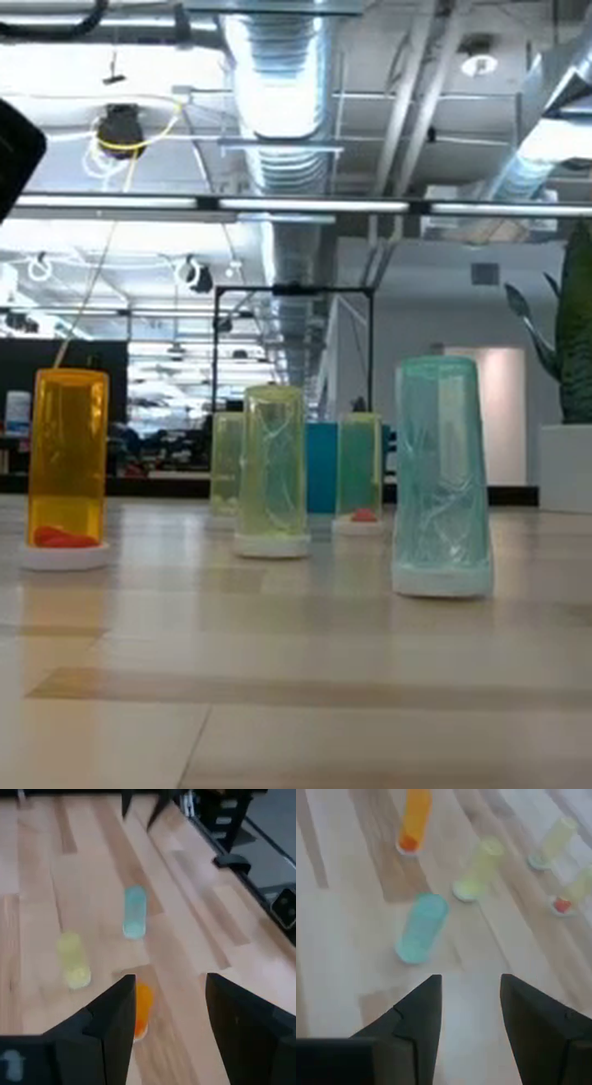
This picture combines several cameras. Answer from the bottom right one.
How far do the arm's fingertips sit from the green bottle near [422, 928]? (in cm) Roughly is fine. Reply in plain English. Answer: From the fingertips, the distance to the green bottle near [422, 928] comes to 8 cm.
